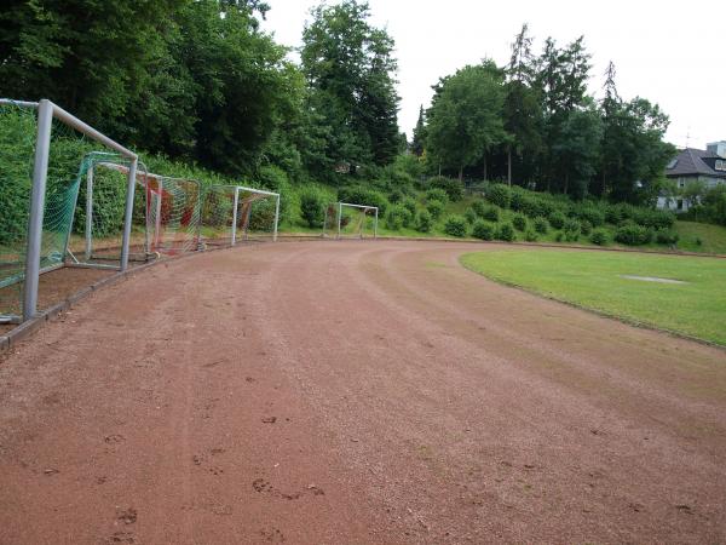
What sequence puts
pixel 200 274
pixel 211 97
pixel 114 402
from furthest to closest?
pixel 211 97 → pixel 200 274 → pixel 114 402

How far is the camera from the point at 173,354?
5562 mm

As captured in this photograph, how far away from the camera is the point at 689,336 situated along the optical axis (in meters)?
8.33

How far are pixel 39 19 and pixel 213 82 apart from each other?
1231cm

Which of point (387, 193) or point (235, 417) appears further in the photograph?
point (387, 193)

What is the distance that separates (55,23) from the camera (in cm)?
1570

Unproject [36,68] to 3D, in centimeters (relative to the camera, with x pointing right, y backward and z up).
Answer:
(-1008, -1720, 630)

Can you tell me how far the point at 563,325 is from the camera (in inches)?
344

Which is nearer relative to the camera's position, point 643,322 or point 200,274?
point 643,322

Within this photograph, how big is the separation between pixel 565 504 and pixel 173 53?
28432 millimetres

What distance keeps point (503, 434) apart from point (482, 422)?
240 mm

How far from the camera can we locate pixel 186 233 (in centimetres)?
1703

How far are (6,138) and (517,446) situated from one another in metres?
9.64

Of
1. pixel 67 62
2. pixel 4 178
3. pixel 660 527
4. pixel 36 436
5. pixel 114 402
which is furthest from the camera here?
pixel 67 62

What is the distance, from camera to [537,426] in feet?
14.2

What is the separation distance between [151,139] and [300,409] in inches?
1024

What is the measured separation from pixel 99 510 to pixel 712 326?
951cm

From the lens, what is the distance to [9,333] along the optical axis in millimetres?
5441

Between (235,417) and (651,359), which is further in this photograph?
(651,359)

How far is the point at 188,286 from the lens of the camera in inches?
384

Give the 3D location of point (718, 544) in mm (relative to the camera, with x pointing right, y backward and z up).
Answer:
(1820, -2852, -1392)

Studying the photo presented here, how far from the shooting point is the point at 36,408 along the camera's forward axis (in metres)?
3.99

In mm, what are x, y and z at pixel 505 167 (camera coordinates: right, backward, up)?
(18176, -71125, 13381)
